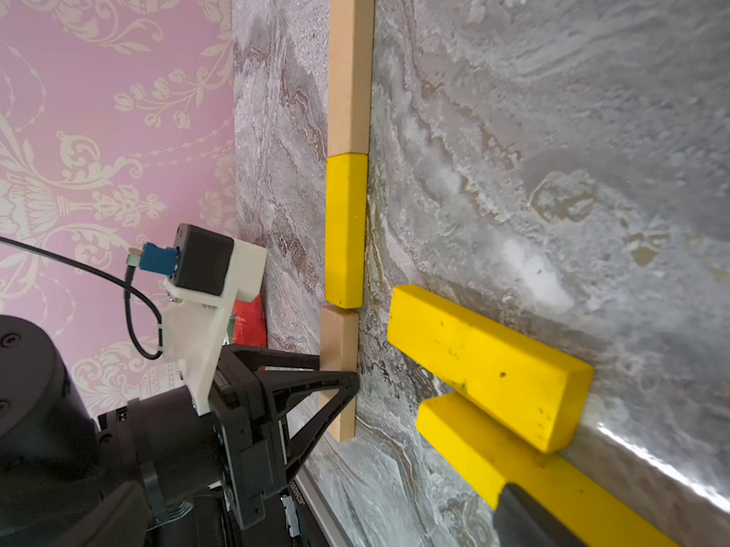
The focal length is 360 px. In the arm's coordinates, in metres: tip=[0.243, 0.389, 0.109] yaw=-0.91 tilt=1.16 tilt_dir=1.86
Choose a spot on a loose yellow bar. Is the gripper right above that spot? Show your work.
Loose yellow bar: pixel (608, 519)
Going straight down, the gripper lands at: (522, 442)
Error right in the picture ~ 0.025 m
Error up in the picture ~ -0.012 m
Picture right, in the arm's axes = (cos(yaw), sin(yaw)) = (cos(-0.91), sin(-0.91)) = (0.614, -0.790)
Picture up, in the arm's axes = (-sin(yaw), cos(yaw)) = (0.790, 0.614)
Move = error right * picture right + error up * picture up = 0.025 * (0.614, -0.790) + (-0.012) * (0.790, 0.614) = (0.006, -0.027) m
Goal = tip + move = (0.243, 0.389) + (0.006, -0.027) = (0.249, 0.362) m
Distance to move = sqrt(0.006**2 + (-0.027)**2) = 0.028 m
Lined up (within 0.02 m)? 0.028 >= 0.02, so no
